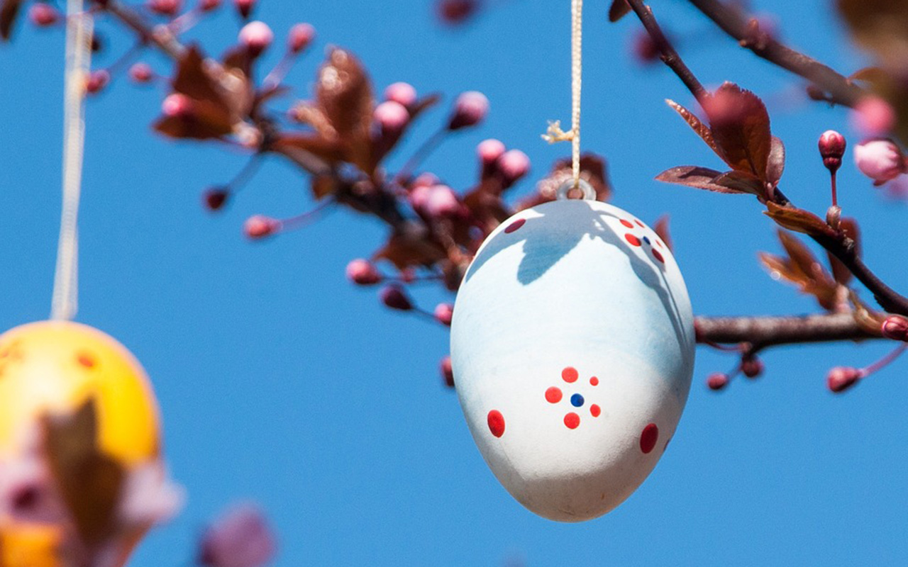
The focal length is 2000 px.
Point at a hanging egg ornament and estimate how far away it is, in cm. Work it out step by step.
Pixel: (571, 355)
Edge pixels: (568, 521), (584, 183)
Apparent span = sqrt((584 - 568)^2 + (521 - 183)^2) = 338 px
Actual span: about 6.3 cm
Depth = focal length * actual span / apparent span = 2000 * 6.3 / 338 = 37.3 cm
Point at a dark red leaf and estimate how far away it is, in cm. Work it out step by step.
Pixel: (347, 105)
Edge pixels: (333, 49), (364, 171)
Apparent span = sqrt((364 - 333)^2 + (171 - 49)^2) = 126 px
Actual span: about 2.8 cm
Depth = focal length * actual span / apparent span = 2000 * 2.8 / 126 = 44.4 cm
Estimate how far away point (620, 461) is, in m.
0.372
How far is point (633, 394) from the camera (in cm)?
36.9
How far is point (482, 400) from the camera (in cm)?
37.8
